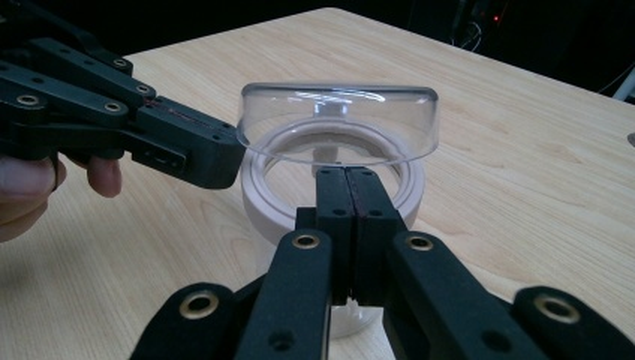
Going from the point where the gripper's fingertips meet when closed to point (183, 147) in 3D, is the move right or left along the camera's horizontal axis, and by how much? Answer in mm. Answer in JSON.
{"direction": "left", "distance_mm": 59}

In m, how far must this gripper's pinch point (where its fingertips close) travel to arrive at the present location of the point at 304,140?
0.029

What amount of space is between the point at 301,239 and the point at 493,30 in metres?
1.913

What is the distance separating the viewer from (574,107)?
1.230 ft

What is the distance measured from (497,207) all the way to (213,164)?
0.224m

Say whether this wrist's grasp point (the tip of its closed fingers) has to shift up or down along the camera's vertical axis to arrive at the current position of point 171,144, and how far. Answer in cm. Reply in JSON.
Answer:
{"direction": "up", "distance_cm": 2.0}

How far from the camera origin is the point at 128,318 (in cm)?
18.2

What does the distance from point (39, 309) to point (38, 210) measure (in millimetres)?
66

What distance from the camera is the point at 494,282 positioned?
205mm

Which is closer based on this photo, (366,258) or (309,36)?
(366,258)

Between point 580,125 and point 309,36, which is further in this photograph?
point 309,36

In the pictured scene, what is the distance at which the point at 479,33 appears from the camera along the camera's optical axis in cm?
162.3

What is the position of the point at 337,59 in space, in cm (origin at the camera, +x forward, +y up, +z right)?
(45.7, 16.9, 2.9)

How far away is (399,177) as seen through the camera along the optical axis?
0.129 meters

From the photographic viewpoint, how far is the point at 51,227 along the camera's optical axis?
0.229 m

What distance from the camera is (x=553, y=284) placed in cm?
20.5

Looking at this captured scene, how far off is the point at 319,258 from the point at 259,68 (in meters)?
0.405

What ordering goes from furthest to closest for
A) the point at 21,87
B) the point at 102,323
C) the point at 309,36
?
the point at 309,36, the point at 102,323, the point at 21,87

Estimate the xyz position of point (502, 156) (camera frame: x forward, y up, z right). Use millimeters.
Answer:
(302, 21, 173)

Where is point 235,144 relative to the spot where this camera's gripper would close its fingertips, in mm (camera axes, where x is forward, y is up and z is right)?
(11, 20, -40)

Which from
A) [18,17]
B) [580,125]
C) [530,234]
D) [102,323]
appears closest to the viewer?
[18,17]

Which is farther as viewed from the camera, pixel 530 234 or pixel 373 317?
pixel 530 234

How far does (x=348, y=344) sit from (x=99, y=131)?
6.03 inches

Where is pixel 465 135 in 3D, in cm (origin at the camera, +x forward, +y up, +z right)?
(32.5, 4.4, 14.8)

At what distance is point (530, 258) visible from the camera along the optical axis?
219mm

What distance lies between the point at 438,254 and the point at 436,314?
0.060 ft

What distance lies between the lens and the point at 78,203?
0.246 metres
